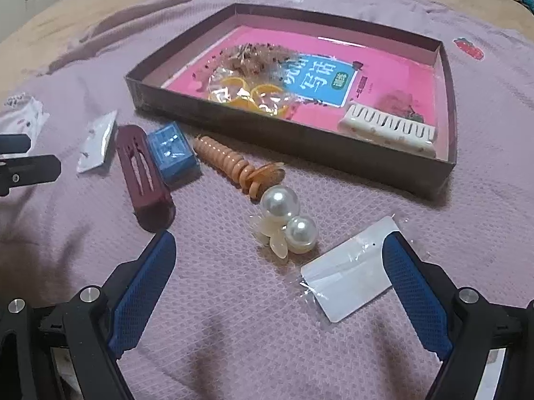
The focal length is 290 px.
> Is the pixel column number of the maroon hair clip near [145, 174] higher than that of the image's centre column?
no
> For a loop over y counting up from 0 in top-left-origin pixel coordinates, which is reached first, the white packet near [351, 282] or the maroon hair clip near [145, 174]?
the maroon hair clip
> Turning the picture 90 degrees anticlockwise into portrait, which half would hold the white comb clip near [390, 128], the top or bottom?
top
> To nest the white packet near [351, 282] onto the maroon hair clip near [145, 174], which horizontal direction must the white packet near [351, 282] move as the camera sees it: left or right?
left
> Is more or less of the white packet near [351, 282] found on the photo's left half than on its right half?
less
